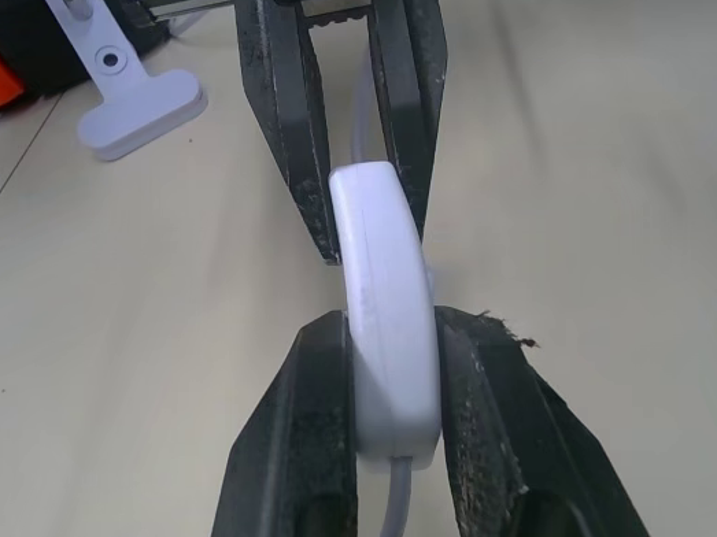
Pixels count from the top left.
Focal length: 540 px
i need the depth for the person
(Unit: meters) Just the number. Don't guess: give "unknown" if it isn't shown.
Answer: unknown
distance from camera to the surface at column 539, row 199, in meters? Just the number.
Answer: 0.21
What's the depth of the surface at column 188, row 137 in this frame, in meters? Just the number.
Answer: 0.29
